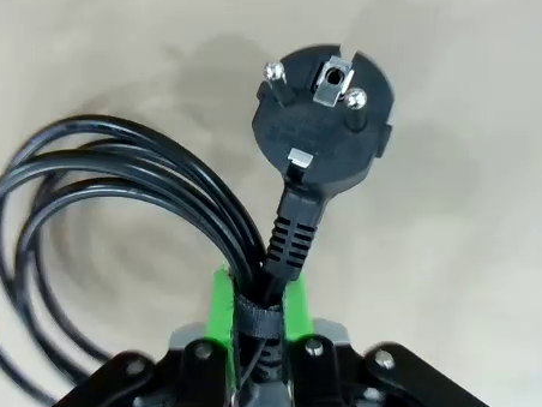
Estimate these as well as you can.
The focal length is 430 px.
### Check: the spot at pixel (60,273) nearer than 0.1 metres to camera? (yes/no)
no

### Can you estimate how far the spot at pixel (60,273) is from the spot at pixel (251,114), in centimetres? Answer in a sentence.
Taking depth into account, the spot at pixel (251,114) and the spot at pixel (60,273) are 11.9 centimetres apart.

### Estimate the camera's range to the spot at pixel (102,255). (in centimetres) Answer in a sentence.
The camera sees the spot at pixel (102,255) at a depth of 19.1 centimetres.

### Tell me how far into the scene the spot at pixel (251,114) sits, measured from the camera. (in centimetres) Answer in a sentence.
Relative to the camera, the spot at pixel (251,114) sits at a depth of 17.2 centimetres.

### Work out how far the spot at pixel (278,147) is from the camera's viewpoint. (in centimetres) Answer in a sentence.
The estimated depth of the spot at pixel (278,147) from the camera is 11.2 centimetres.

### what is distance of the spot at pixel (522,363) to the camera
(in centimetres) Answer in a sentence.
Measured from the camera, the spot at pixel (522,363) is 23.3 centimetres away.

